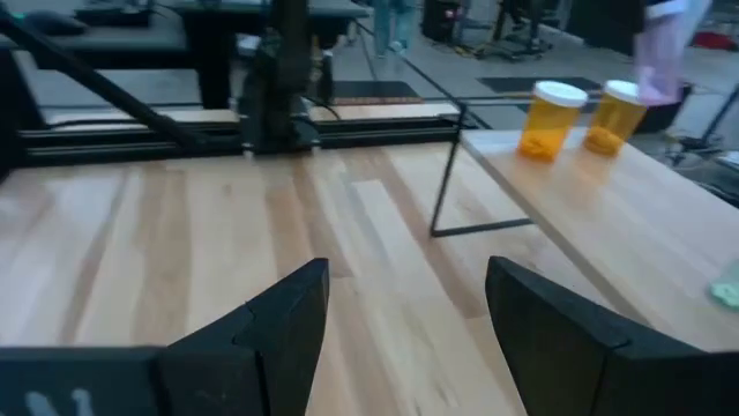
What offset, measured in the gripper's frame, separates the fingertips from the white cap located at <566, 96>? 15.8cm right, 3.4cm up and 24.8cm forward to get there.
